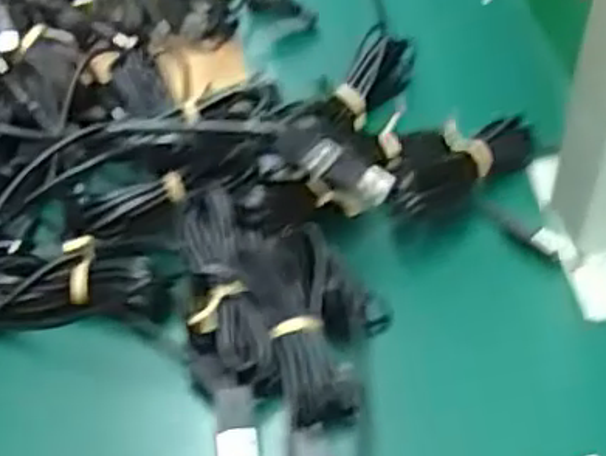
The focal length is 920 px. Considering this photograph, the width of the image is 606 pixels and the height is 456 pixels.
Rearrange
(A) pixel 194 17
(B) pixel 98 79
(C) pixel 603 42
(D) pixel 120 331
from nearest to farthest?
1. (C) pixel 603 42
2. (D) pixel 120 331
3. (B) pixel 98 79
4. (A) pixel 194 17

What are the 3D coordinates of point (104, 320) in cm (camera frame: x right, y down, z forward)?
(-8.7, 4.1, 40.2)

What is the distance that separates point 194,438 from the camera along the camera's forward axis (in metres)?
0.368

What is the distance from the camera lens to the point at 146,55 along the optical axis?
47.9cm

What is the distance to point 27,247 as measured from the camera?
0.411 metres

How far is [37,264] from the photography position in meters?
0.410

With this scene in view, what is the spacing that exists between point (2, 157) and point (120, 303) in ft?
0.334

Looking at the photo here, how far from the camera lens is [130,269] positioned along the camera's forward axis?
1.331 ft

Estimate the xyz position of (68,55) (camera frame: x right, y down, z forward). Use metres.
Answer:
(-0.117, -0.086, 0.460)

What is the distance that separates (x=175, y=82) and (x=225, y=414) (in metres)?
0.202

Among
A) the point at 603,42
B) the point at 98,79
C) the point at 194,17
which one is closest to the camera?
the point at 603,42

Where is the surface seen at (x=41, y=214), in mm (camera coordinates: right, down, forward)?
(-119, -6, 415)

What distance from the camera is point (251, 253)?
1.254ft

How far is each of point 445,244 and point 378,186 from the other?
0.049 meters

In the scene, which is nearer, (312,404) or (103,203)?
(312,404)

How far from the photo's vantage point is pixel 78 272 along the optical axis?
40.4 cm

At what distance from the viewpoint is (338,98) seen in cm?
49.4

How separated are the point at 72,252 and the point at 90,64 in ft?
0.372

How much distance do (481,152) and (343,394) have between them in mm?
143

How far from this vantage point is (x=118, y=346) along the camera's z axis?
0.400m

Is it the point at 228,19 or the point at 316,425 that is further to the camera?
the point at 228,19

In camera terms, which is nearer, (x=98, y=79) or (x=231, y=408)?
(x=231, y=408)

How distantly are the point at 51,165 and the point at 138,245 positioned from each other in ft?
0.181
